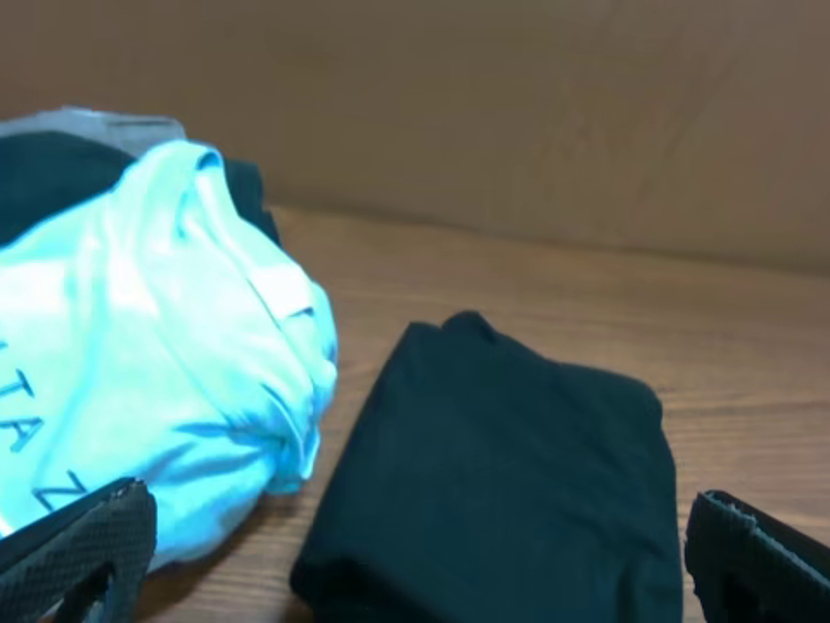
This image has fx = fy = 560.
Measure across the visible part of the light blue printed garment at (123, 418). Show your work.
True span ≈ 17.3 cm
Edges: (40, 226), (184, 559)
Span in pixels = √((184 - 40)² + (559 - 226)²) = 363 px
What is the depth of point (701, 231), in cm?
67.7
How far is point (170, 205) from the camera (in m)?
0.29
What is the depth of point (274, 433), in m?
0.27
